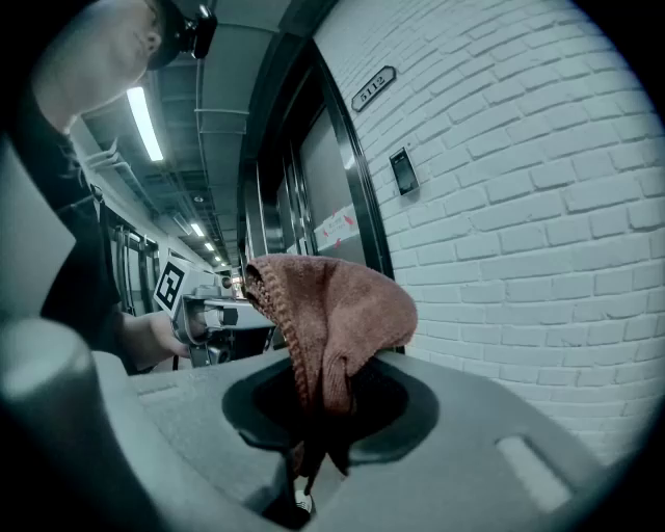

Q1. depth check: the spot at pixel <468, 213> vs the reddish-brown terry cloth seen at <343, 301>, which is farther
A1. The spot at pixel <468, 213>.

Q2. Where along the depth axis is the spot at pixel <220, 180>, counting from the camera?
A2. About 2.222 m.

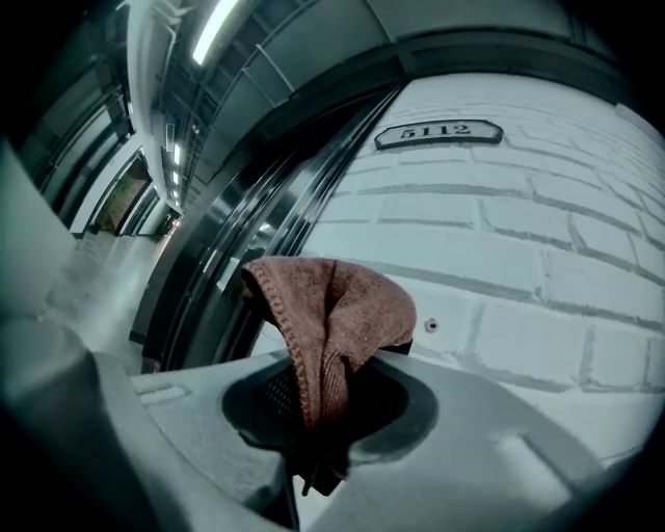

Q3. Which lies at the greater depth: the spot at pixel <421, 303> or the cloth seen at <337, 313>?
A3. The spot at pixel <421, 303>.

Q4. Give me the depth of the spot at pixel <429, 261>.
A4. About 0.142 m.

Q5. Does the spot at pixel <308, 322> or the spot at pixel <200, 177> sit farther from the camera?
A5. The spot at pixel <200, 177>.

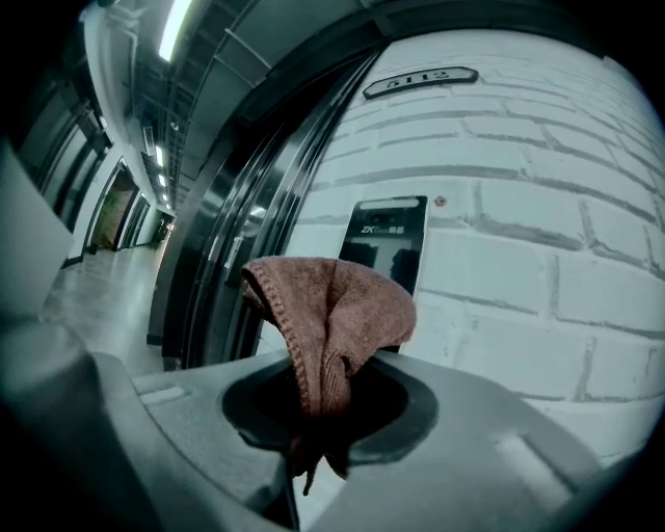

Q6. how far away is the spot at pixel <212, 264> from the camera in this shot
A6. About 0.872 m.

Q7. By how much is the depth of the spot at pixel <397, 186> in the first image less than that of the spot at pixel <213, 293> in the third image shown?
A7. 0.361 m.

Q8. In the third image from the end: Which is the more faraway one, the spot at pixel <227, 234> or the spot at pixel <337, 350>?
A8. The spot at pixel <227, 234>.

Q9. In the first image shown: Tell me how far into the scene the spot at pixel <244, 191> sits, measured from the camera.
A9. About 2.316 m.

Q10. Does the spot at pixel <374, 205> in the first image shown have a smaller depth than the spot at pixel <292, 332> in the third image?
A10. No.

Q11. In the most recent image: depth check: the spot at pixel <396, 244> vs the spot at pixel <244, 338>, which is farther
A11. The spot at pixel <244, 338>.

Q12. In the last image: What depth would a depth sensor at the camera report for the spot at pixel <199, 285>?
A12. About 0.878 m.

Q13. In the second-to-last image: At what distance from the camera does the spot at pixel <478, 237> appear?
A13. About 0.124 m.

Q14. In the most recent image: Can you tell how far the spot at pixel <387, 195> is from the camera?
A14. About 0.166 m.

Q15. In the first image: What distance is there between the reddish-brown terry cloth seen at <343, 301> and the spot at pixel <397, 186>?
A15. About 0.568 m.

